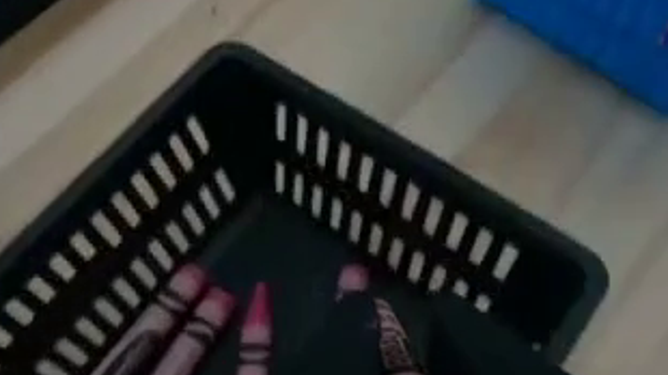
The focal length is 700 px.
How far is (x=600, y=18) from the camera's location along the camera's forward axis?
0.21m

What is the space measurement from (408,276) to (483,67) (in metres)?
0.09

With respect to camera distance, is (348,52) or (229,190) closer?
(229,190)

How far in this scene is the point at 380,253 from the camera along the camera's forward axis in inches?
7.82

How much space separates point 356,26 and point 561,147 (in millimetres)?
85

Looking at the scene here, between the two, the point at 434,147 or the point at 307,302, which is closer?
the point at 307,302

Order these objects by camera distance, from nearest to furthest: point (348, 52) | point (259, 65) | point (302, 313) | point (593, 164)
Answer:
point (259, 65) → point (302, 313) → point (593, 164) → point (348, 52)

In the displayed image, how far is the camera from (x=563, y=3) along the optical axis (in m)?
0.22

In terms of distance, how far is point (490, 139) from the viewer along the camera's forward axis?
0.23m

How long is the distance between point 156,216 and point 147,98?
71mm

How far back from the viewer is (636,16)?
0.20 metres

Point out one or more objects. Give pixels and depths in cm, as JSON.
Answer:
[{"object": "black basket", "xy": [363, 214], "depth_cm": 19.0}]

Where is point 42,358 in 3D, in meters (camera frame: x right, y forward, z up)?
(-0.074, 0.176, -0.043)

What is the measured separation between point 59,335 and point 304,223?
75mm

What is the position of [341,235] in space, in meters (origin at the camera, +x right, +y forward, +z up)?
(0.002, 0.205, -0.014)

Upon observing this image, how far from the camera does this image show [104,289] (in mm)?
183

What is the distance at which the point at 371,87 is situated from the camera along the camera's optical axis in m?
0.24

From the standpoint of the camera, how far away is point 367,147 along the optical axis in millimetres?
171
